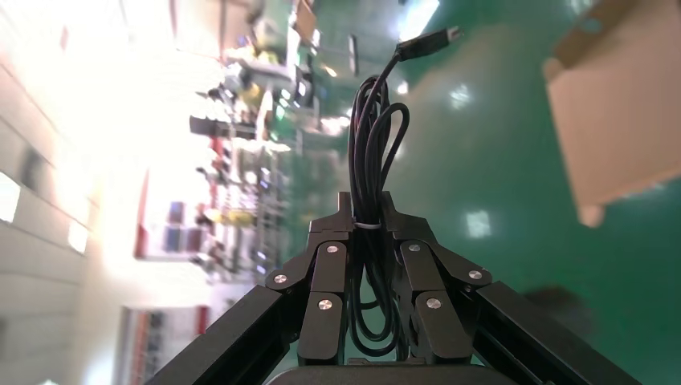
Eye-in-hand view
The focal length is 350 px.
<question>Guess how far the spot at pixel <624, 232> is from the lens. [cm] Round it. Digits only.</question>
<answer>49</answer>
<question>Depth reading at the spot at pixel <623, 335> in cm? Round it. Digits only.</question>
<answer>48</answer>
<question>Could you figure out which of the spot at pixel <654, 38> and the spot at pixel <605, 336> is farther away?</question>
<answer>spot at pixel <605, 336></answer>
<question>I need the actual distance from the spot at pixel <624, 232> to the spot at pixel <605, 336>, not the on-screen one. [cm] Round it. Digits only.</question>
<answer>16</answer>
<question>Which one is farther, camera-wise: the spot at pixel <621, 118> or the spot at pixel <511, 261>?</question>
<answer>spot at pixel <511, 261></answer>
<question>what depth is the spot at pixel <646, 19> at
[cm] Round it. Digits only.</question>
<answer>43</answer>
